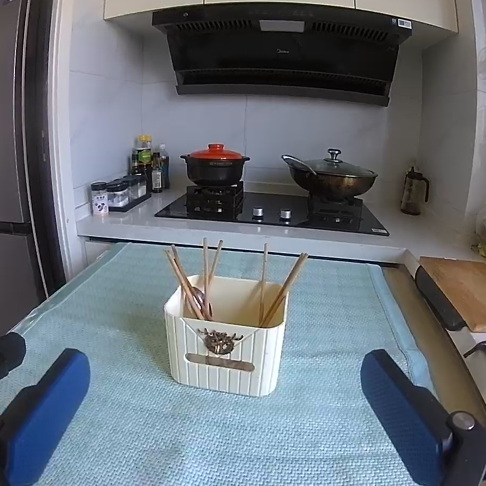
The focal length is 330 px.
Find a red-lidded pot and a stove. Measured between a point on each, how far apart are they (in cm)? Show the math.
Red-lidded pot: pixel (214, 162), depth ≈ 109.6 cm
Stove: pixel (272, 213), depth ≈ 110.6 cm
Difference across the image ≈ 26.3 cm
Depth difference = 110.6 − 109.6 = 1.0 cm
Straight-line distance = √(difference across the image² + depth difference²) = √(26.3² + 1.0²) = 26.3 cm
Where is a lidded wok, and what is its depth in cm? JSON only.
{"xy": [331, 180], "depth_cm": 98.4}
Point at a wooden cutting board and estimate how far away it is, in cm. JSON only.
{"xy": [478, 293], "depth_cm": 53.8}
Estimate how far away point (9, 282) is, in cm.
110.9
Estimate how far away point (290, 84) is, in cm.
116.2
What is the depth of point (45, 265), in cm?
102.3
